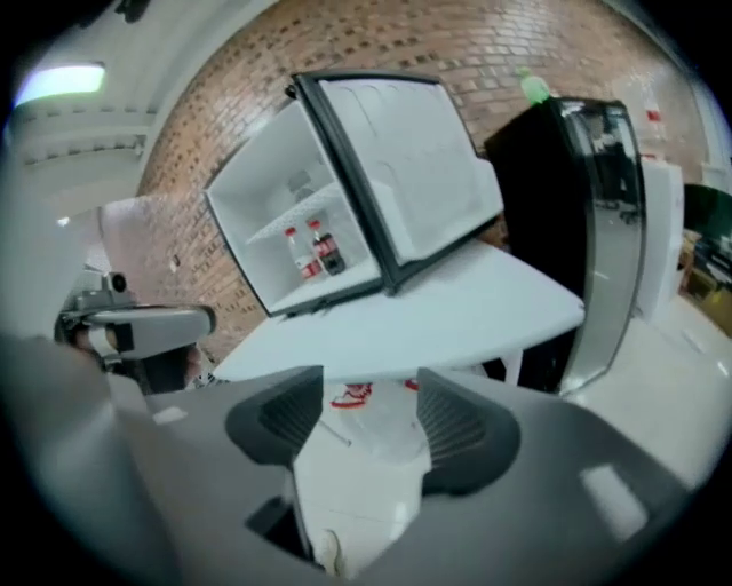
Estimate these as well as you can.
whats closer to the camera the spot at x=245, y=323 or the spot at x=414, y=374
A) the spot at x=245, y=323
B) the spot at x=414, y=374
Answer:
B
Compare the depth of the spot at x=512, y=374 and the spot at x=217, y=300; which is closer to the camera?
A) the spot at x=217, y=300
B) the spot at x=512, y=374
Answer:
B
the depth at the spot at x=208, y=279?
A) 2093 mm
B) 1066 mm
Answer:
B
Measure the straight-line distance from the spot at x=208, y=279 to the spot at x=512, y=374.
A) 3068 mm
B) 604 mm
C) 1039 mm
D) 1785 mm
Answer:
D
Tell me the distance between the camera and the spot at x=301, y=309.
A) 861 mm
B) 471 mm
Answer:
B
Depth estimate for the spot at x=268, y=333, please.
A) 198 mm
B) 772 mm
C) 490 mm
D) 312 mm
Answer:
C
